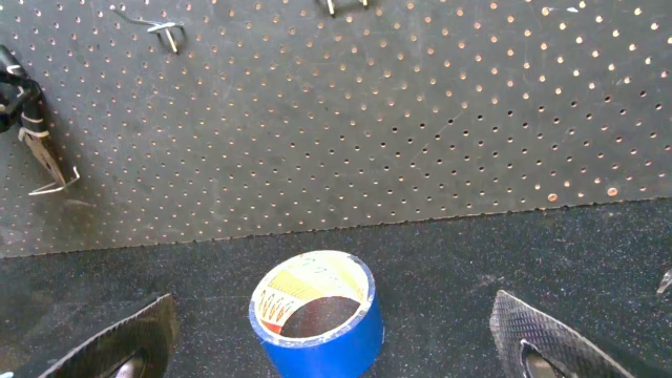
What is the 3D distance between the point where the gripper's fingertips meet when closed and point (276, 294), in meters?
0.183

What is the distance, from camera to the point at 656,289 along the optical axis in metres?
0.245

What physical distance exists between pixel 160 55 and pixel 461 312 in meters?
0.356

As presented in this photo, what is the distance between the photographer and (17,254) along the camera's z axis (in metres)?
0.489

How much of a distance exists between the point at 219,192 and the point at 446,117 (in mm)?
256

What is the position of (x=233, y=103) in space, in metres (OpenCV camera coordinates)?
(-0.100, -0.089, 0.342)

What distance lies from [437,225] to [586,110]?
0.164 meters

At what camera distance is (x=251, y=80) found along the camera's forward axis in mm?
328

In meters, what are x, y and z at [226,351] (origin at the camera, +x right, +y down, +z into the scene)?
(-0.088, 0.130, 0.279)

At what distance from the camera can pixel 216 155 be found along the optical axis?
372 mm

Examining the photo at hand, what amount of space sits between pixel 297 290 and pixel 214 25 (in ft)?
0.808

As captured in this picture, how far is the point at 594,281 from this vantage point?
0.856 feet

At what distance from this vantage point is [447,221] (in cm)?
36.0

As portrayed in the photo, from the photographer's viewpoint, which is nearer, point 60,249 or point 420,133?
point 420,133

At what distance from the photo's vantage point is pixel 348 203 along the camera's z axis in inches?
14.67

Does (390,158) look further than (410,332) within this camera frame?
Yes

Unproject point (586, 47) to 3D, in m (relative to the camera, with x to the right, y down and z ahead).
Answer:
(0.202, -0.116, 0.273)

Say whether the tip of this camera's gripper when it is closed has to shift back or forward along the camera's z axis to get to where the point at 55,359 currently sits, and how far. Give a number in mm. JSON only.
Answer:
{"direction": "back", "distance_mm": 35}

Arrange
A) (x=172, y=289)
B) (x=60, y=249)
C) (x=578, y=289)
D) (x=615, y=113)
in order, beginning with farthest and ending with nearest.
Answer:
1. (x=60, y=249)
2. (x=172, y=289)
3. (x=615, y=113)
4. (x=578, y=289)

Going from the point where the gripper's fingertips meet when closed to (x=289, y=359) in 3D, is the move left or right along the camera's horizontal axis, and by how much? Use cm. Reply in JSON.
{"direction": "left", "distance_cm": 3.0}

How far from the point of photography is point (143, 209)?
0.421m

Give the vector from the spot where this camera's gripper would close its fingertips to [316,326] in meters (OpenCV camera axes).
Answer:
(-0.014, 0.077, 0.177)

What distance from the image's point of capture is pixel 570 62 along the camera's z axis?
10.98 inches

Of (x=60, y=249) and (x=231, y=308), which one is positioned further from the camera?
(x=60, y=249)

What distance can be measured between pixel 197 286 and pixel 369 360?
204 mm

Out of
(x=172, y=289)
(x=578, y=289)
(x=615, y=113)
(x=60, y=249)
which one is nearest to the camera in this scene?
(x=578, y=289)

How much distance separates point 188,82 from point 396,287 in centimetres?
27.9
